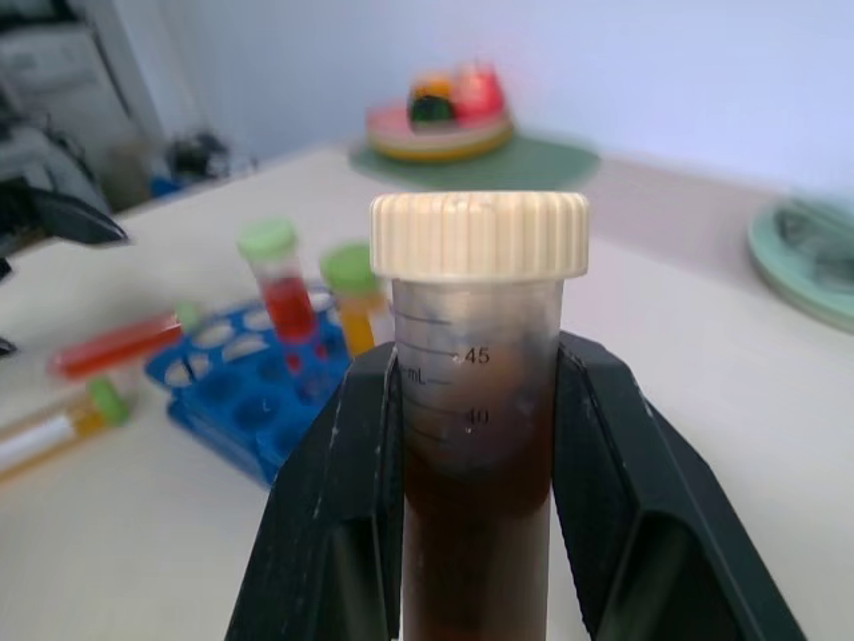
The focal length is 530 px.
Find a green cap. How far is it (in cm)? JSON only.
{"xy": [271, 239], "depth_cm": 30.1}
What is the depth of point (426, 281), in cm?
7.6
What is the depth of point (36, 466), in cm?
33.7
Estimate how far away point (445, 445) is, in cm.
8.2
